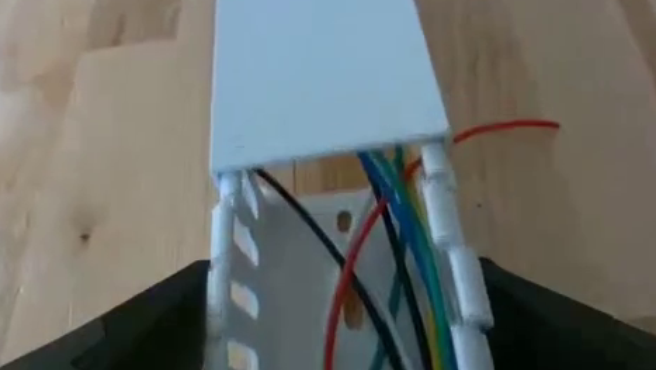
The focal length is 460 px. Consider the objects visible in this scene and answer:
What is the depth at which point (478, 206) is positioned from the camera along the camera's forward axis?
135 millimetres

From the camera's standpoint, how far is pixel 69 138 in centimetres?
16.5

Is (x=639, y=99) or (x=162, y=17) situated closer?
(x=639, y=99)

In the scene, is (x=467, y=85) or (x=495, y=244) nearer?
(x=495, y=244)

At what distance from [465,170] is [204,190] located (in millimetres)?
82

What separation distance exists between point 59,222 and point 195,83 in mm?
69

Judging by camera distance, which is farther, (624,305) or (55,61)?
(55,61)

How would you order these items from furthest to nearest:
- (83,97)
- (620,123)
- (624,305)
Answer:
1. (83,97)
2. (620,123)
3. (624,305)

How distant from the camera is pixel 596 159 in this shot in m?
0.138

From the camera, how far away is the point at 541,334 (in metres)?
0.080

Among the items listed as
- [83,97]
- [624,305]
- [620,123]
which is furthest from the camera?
[83,97]

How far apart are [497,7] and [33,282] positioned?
0.607ft

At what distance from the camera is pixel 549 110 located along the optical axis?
14.7cm

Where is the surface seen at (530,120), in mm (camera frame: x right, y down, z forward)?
(62, -20, 147)

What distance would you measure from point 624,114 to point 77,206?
0.582 feet

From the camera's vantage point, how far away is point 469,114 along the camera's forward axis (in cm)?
15.0

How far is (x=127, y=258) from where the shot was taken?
13.8 cm

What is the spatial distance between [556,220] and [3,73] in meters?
0.219

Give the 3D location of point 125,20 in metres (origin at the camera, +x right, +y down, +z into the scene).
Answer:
(-0.088, -0.071, 0.192)

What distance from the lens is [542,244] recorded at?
128mm

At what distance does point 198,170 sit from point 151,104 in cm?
3.8

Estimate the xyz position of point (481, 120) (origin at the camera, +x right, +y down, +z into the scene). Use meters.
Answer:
(0.048, -0.020, 0.149)

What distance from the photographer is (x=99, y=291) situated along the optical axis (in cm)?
13.4
